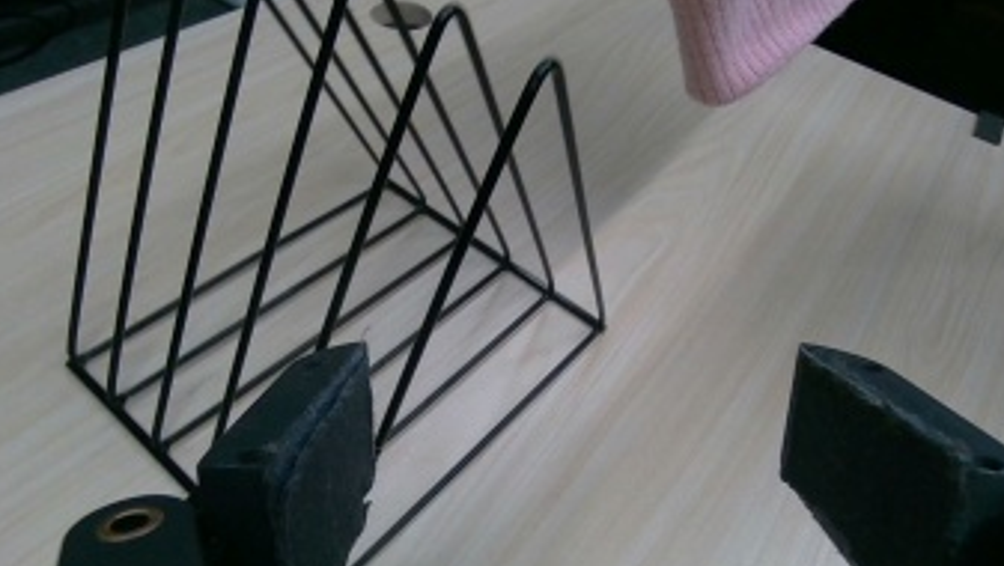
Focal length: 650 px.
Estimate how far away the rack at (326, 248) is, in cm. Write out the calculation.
True size ≈ 27.2 cm
Edges: (82, 242), (602, 313)
Apparent size = sqrt((602 - 82)^2 + (313 - 242)^2) = 525 px
Distance from the camera = focal length * true size / apparent size = 650 * 27.2 / 525 = 33.7 cm
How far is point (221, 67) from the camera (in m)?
0.441
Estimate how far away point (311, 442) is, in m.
0.075
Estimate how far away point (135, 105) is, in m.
0.402
